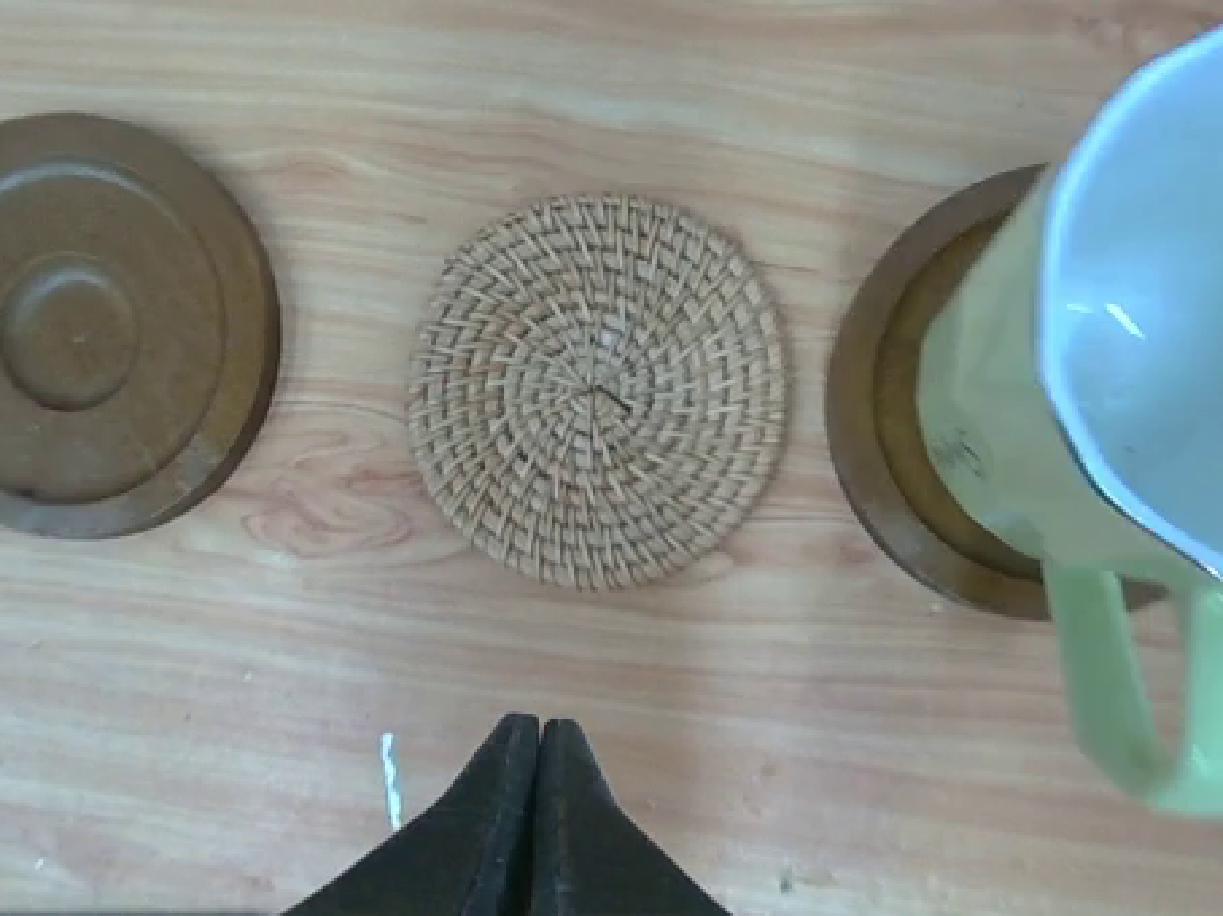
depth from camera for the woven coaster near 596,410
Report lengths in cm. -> 26.5
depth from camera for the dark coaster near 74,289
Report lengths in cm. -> 27.4
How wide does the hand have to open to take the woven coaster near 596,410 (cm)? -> 9.5
